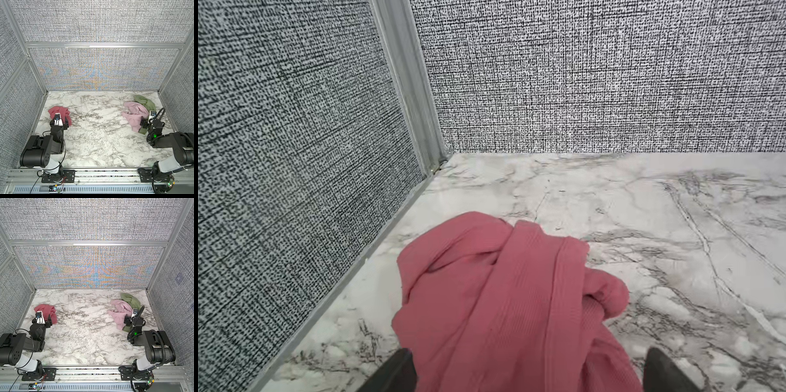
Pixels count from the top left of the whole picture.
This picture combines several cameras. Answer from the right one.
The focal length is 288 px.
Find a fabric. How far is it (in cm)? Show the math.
Pixel: (502, 314)
Edge pixels: (394, 331), (609, 331)
Apparent size = 609 - 394 = 215 px
True size ~ 14.8 cm
Distance = focal length * true size / apparent size = 288 * 14.8 / 215 = 19.8 cm
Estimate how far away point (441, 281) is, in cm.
20.8
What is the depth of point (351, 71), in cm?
38.6
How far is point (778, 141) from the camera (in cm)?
44.7
